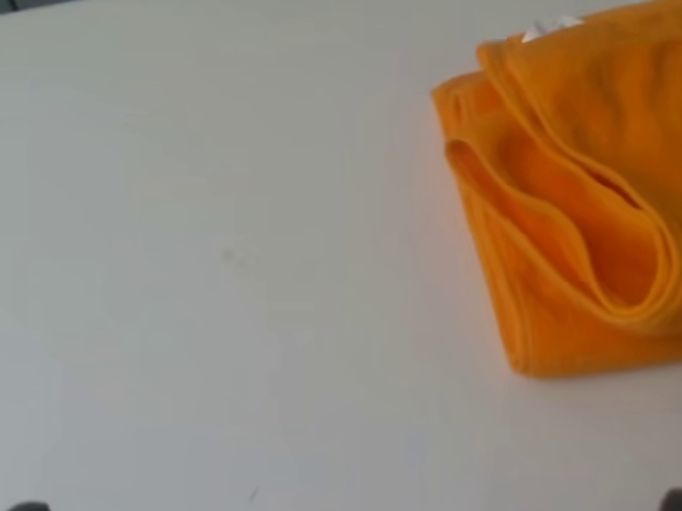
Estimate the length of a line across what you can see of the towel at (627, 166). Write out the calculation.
Real size ≈ 19.3 cm
Endpoints: (591, 15), (673, 360)
Size in pixels = sqrt((673 - 591)^2 + (360 - 15)^2) = 355 px
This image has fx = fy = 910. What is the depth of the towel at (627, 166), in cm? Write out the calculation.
Depth = focal length * real size / size in pixels = 910 * 19.3 / 355 = 49.5 cm
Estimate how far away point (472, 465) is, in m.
0.440
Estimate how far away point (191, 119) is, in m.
0.513
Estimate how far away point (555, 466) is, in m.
0.441
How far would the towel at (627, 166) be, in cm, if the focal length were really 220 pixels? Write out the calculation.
Depth = focal length * real size / size in pixels = 220 * 19.3 / 355 = 12.0 cm
